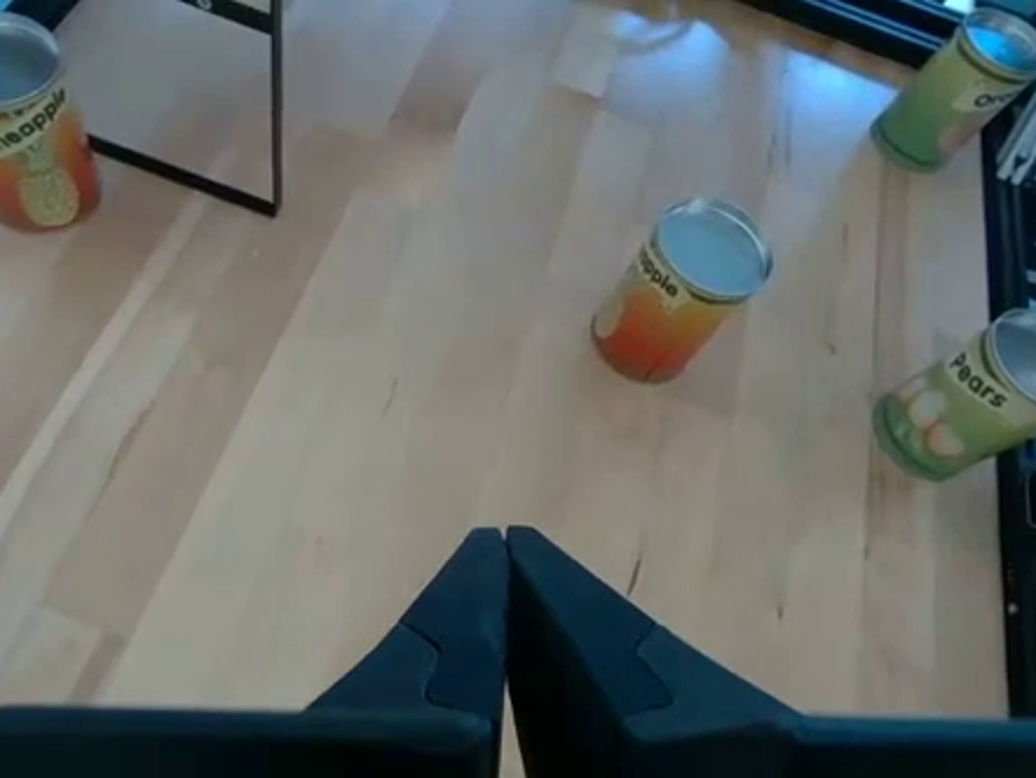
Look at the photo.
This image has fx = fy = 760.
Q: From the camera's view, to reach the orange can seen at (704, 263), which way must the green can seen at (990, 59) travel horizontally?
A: Left
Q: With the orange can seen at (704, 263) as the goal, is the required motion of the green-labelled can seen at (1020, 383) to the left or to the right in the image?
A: Left
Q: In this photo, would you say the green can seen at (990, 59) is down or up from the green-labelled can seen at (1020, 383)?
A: Up
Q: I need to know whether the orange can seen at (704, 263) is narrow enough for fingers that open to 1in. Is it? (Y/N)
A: N
